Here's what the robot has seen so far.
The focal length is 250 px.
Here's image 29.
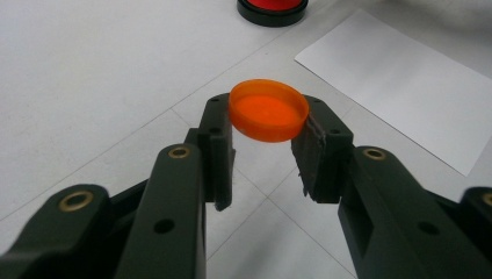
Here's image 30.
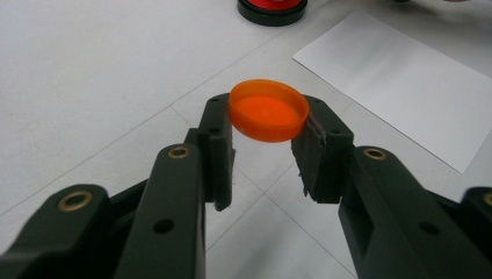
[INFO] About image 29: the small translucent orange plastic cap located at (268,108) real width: 3.2 centimetres
